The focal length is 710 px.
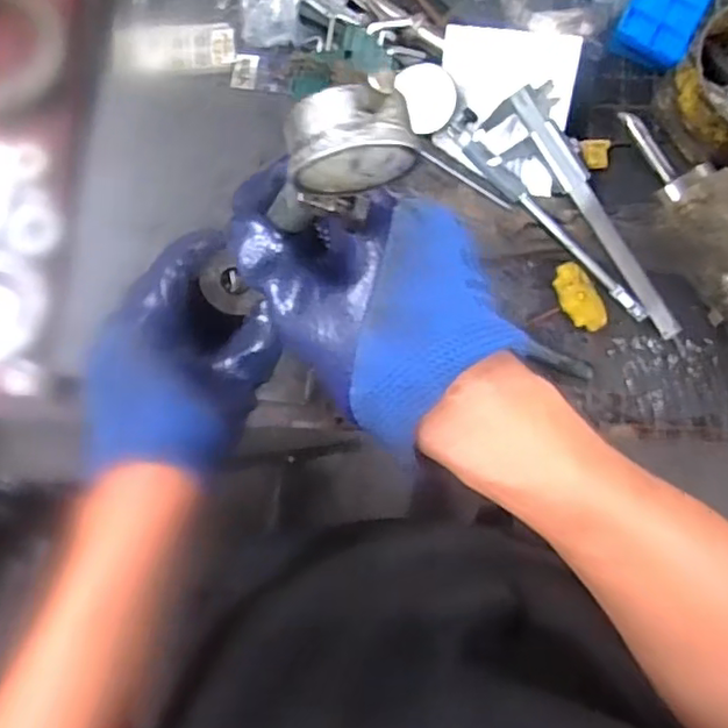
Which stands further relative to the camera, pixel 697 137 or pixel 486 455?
pixel 697 137

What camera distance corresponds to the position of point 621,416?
571mm

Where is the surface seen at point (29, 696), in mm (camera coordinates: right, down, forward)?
(-157, 156, 341)

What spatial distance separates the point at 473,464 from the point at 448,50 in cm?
40.7

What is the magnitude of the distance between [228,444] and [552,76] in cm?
37.4

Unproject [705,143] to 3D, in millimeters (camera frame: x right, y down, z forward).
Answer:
(262, -169, 542)

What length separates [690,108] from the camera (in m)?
0.534

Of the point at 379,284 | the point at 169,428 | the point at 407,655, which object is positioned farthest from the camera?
the point at 169,428

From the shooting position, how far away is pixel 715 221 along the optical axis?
0.501 meters

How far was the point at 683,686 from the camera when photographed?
301 millimetres

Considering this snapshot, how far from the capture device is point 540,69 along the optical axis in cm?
53.8

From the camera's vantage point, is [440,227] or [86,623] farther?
[86,623]

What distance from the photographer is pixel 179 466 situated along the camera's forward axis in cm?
36.7

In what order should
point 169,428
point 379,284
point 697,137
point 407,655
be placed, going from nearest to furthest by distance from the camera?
point 379,284, point 407,655, point 169,428, point 697,137

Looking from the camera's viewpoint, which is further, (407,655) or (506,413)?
(407,655)

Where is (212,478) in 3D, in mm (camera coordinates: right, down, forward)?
(-80, 60, 377)

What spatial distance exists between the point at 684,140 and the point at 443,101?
19.6 centimetres

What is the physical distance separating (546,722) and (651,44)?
50.3cm

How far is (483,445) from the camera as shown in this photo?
0.892 feet

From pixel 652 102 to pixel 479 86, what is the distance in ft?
0.469

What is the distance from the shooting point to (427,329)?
26.0 cm

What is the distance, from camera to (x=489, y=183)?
563 mm

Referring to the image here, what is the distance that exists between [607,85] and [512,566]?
0.402 meters
